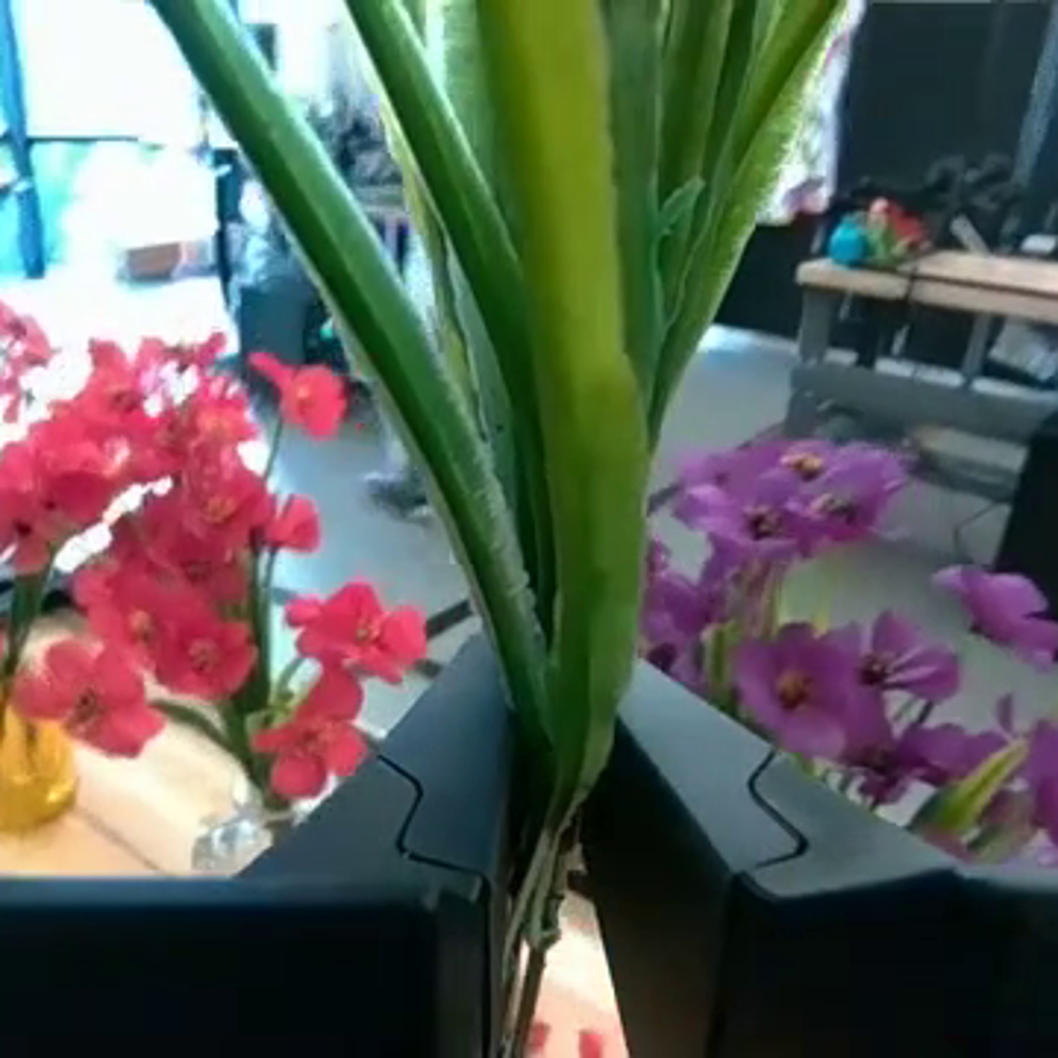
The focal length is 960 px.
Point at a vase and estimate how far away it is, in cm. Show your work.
Location: (13, 750)
Endpoints: (6, 706), (31, 830)
Size in the image = √((31 - 6)² + (830 - 706)²) = 126 px
Real size ≈ 7.8 cm
Depth = focal length · real size / size in the image = 960 · 7.8 / 126 = 59.4 cm
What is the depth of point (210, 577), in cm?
32.2
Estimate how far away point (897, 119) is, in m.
3.80
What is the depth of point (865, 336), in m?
2.89
